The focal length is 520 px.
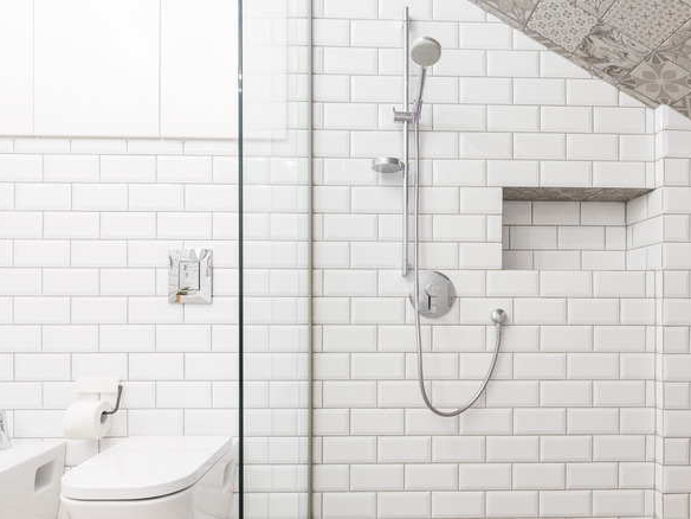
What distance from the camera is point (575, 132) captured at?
5.56 ft

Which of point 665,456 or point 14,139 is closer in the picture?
point 665,456

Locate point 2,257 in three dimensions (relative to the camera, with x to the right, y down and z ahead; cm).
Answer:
(-120, -1, 193)

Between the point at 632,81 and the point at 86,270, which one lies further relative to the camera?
the point at 86,270

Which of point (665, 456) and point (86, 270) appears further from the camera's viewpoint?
point (86, 270)

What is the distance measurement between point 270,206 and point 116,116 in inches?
47.6

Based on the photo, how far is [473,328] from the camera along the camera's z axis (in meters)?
1.69

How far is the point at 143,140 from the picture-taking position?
193cm

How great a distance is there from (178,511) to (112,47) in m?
1.55

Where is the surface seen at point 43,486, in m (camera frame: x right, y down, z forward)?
(-0.99, 0.75, 1.80)

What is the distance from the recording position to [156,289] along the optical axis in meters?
1.92

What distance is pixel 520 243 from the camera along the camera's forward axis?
181cm

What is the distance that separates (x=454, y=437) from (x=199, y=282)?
1.03m

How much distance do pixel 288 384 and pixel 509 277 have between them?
33.4 inches

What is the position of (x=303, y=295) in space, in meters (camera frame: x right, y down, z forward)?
(-0.12, 0.10, 1.51)

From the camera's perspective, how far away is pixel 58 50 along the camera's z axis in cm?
193

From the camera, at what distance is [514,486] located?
167 centimetres

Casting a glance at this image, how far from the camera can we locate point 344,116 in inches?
68.5

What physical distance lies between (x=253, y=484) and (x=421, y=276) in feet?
3.28

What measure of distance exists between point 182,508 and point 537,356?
1.14 meters

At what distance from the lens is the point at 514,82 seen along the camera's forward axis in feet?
5.60
